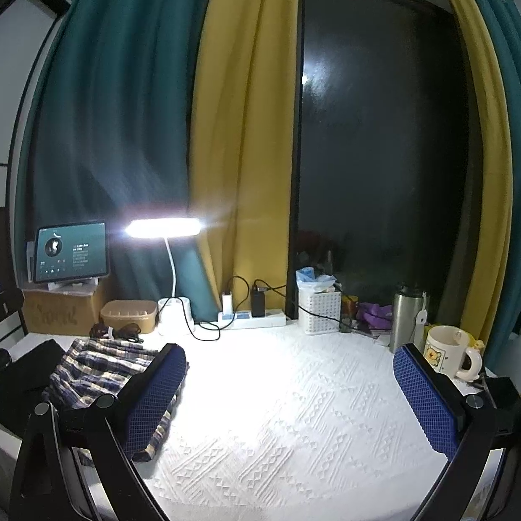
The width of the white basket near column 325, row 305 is eleven centimetres.
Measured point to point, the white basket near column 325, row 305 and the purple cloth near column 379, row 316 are fourteen centimetres apart.
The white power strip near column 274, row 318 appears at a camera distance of sixty-nine centimetres.
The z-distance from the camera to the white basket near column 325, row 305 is sixty-three centimetres.
